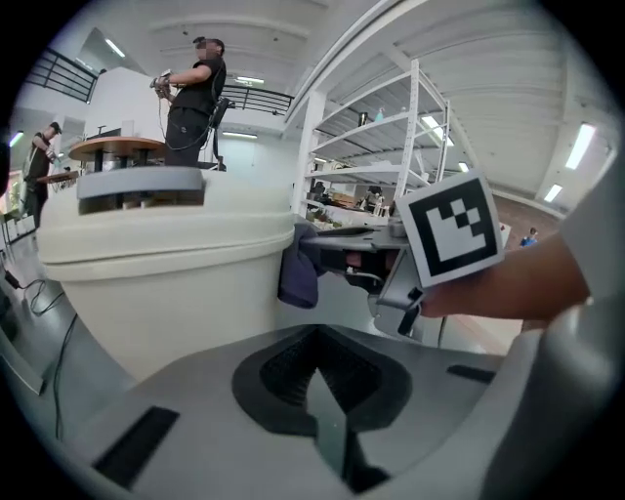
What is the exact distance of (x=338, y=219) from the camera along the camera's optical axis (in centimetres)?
268.8

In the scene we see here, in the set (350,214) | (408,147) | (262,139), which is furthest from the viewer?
(262,139)

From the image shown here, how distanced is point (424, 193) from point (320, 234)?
0.14 m

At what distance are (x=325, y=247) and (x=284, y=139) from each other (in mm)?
6208

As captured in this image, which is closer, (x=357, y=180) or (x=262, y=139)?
(x=357, y=180)

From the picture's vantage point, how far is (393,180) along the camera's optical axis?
129.3cm

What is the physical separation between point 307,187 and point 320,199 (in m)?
0.68

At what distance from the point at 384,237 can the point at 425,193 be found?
0.162ft

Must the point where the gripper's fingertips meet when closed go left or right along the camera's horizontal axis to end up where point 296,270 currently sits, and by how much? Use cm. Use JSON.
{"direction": "left", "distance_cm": 2.8}

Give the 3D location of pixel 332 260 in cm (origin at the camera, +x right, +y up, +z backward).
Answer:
(1.8, -0.9, -14.9)

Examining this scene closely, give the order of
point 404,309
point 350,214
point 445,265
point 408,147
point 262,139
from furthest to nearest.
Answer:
point 262,139, point 350,214, point 408,147, point 404,309, point 445,265

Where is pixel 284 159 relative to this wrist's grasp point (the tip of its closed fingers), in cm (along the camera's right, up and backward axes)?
(-113.1, 352.2, -488.6)

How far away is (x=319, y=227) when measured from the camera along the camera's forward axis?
2.40m

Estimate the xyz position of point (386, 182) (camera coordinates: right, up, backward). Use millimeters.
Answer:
(820, 792, -1500)

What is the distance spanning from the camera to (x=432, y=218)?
78 mm

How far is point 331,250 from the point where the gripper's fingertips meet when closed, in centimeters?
6.6

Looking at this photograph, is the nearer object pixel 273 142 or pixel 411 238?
pixel 411 238

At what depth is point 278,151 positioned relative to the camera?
4796mm

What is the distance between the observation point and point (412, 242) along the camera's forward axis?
0.09m

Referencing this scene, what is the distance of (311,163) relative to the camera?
7.637ft

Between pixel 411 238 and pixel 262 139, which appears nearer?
pixel 411 238

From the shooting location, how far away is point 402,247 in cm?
9.6

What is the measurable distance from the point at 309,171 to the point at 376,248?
103.88 inches

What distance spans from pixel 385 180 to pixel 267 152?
16.389 feet

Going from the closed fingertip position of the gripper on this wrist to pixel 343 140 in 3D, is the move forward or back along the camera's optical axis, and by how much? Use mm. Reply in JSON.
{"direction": "forward", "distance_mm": 1358}

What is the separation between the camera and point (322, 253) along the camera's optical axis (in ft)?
0.51

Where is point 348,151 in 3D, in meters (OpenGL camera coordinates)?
(0.492, 1.455, -1.889)
